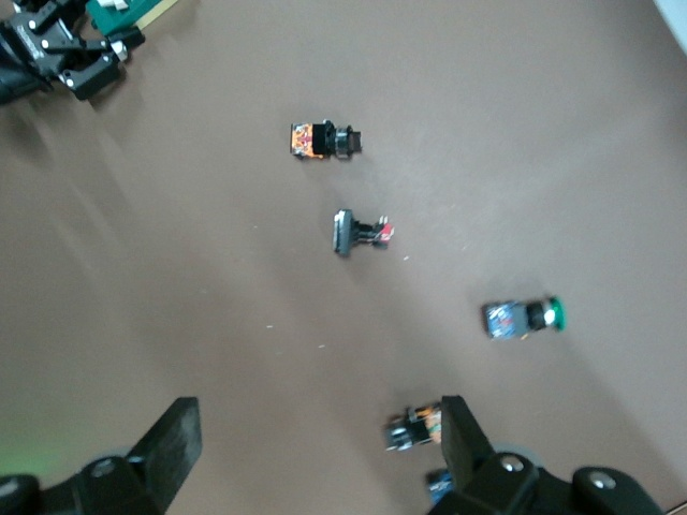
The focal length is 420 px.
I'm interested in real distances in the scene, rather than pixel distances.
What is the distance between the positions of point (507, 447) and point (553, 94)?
398 millimetres

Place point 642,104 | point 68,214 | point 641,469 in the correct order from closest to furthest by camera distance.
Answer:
point 642,104 → point 641,469 → point 68,214

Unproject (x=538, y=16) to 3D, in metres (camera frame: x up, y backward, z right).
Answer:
(0.259, -0.439, 0.205)

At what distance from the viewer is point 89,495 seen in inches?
3.83

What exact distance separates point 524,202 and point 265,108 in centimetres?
31.4

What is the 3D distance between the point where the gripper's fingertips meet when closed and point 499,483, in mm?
82

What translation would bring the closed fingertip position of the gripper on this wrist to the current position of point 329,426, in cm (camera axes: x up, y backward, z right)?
(-14.4, -34.1, -1.0)

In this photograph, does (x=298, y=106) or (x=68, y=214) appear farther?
(x=68, y=214)

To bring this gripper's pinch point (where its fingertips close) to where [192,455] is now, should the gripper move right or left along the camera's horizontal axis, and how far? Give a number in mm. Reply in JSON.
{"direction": "left", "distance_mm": 43}

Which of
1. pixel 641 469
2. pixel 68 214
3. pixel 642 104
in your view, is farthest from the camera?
pixel 68 214

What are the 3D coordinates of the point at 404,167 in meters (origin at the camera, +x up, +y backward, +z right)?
(0.103, -0.470, 0.065)

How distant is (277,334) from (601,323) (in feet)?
1.209

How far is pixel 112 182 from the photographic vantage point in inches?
20.54

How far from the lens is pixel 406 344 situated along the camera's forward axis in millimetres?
484

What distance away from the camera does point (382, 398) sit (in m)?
0.493

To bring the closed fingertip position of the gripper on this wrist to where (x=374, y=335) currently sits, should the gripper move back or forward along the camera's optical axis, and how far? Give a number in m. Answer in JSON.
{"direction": "forward", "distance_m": 0.325}

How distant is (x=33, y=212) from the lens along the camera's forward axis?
54.0 centimetres

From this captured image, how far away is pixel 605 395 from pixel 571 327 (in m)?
0.085

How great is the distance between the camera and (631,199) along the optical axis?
439 mm

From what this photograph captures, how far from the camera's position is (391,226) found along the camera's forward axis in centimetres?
46.4

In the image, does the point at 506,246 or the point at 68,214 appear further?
the point at 68,214

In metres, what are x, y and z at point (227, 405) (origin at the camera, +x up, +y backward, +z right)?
(-0.184, -0.521, -0.150)

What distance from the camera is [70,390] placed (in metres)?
0.551

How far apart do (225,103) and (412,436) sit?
1.459ft

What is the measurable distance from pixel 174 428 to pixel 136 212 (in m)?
0.455

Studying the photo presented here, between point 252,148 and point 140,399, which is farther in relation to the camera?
point 140,399

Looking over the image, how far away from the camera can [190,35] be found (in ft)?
1.623
